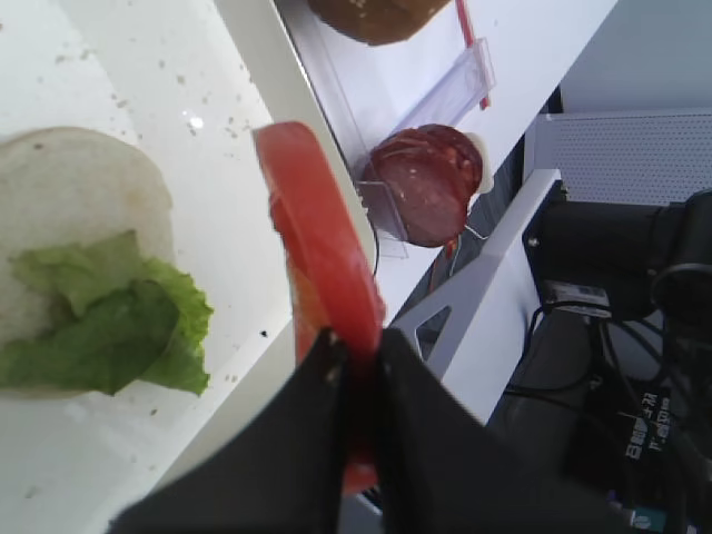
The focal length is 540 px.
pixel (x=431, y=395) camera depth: 8.7 cm
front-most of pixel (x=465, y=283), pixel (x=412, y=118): pixel (x=412, y=118)
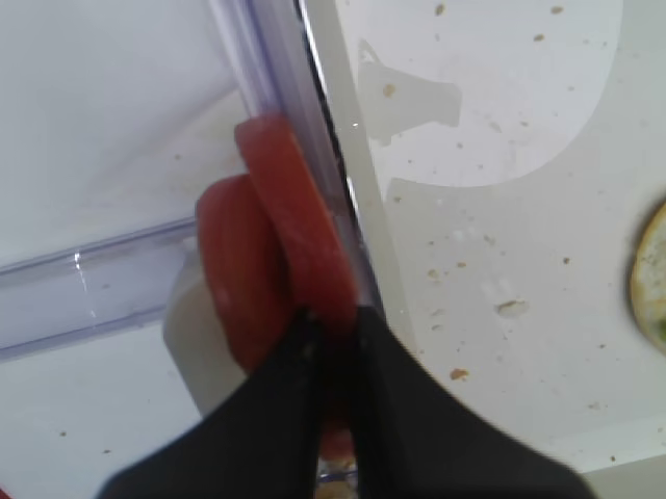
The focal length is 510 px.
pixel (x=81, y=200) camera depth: 16.2 cm
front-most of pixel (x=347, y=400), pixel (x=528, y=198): pixel (x=347, y=400)
